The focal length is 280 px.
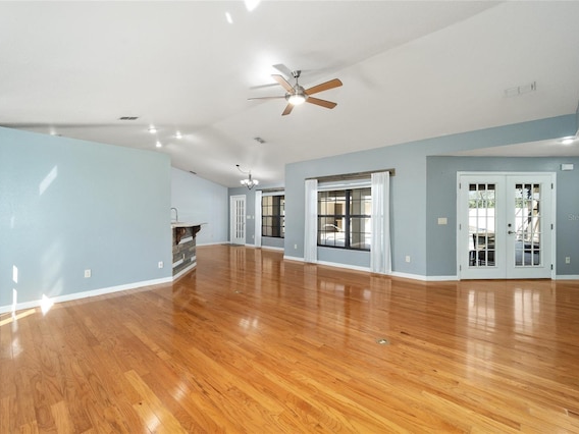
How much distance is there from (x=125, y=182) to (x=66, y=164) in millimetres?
844

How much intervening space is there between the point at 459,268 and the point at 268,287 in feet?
12.1

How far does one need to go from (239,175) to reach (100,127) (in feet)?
18.7

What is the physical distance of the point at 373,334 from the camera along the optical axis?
10.2 ft

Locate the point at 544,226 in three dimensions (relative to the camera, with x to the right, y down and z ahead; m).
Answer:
(4.82, 0.18, 5.60)

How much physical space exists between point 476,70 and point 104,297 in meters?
5.92

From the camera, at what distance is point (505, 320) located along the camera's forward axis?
3548mm

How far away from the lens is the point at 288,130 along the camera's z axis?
221 inches

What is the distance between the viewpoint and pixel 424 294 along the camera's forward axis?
461 centimetres

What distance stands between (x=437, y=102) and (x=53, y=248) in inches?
233

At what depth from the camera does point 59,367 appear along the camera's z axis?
91.7 inches

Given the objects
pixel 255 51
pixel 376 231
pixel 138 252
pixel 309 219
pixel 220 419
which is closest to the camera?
pixel 220 419

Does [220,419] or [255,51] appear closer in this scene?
[220,419]

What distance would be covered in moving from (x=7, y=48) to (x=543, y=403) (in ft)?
14.9

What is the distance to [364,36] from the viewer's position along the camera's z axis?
268 cm

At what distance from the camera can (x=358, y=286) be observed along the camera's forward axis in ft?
16.7

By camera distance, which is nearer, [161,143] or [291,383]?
[291,383]

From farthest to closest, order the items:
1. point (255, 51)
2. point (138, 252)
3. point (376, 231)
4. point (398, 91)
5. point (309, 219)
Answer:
1. point (309, 219)
2. point (376, 231)
3. point (138, 252)
4. point (398, 91)
5. point (255, 51)

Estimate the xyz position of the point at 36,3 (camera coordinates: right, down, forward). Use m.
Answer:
(-1.56, -1.31, 1.68)

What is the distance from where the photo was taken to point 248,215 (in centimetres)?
1092

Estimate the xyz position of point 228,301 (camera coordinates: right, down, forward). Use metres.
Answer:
(-0.91, 1.25, 4.18)

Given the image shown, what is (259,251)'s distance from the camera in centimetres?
957

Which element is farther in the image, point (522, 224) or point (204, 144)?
point (204, 144)
